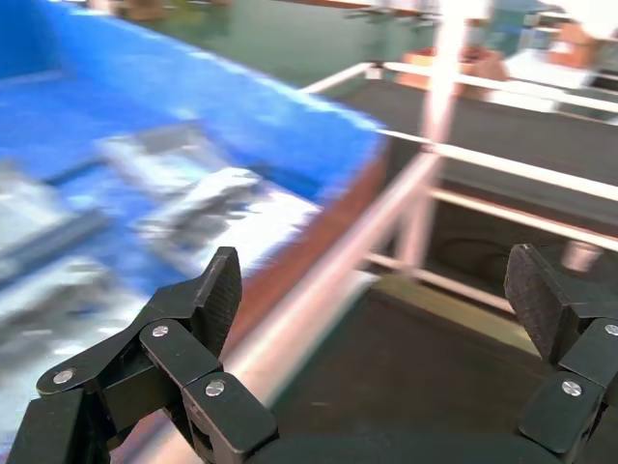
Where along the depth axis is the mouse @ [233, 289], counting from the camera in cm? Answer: I can't see the mouse here.
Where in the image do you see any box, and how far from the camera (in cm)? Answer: [257, 116], 43.7 cm
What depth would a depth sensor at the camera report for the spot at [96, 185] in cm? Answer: 41.2 cm.
